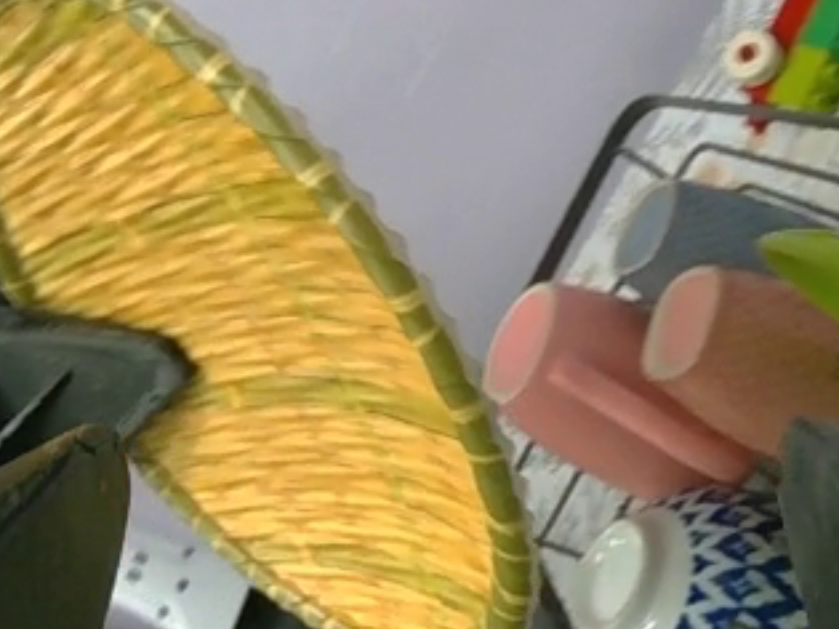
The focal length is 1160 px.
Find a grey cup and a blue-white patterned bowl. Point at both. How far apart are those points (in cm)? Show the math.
Grey cup: at (693, 227), depth ≈ 44.9 cm
Blue-white patterned bowl: at (685, 614), depth ≈ 41.0 cm
Offset across the image ≈ 14.0 cm
Depth offset = 44.9 − 41.0 = 3.9 cm
Distance = √(offset across the image² + depth offset²) = √(14.0² + 3.9²) = 14.5 cm
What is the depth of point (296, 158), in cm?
17.0
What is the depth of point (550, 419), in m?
0.48
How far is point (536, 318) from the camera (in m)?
0.49
